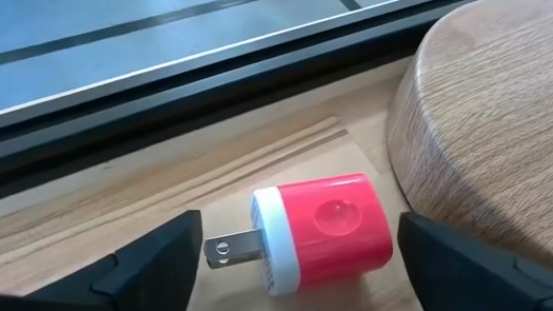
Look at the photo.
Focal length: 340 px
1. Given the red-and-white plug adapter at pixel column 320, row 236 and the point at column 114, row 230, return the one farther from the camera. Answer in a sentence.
The point at column 114, row 230 is more distant.
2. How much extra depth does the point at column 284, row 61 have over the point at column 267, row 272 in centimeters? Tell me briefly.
Estimated 4.9 centimeters.
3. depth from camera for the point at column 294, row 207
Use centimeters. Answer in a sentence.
I'd estimate 9.1 centimeters.
